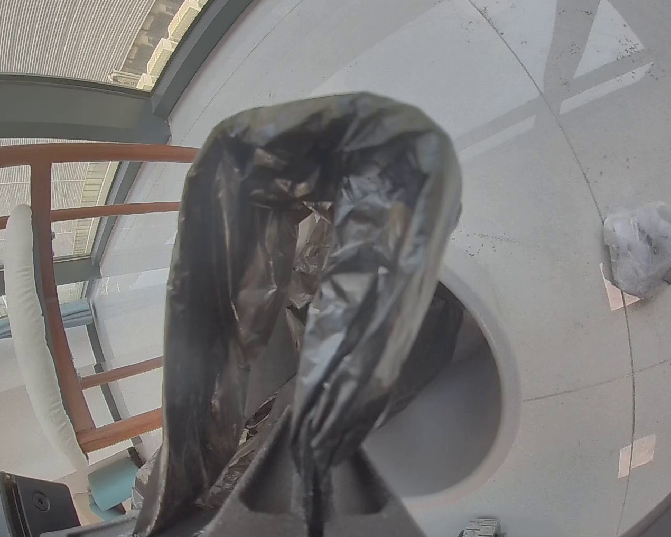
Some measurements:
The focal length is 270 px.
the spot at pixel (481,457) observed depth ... 15.2 cm
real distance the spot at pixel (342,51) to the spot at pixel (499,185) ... 33.3 cm
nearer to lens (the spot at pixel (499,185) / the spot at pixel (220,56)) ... the spot at pixel (499,185)
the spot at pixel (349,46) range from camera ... 37.8 cm
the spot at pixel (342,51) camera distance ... 38.7 cm
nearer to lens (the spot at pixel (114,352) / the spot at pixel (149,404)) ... the spot at pixel (149,404)
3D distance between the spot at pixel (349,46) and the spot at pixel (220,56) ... 38.4 cm
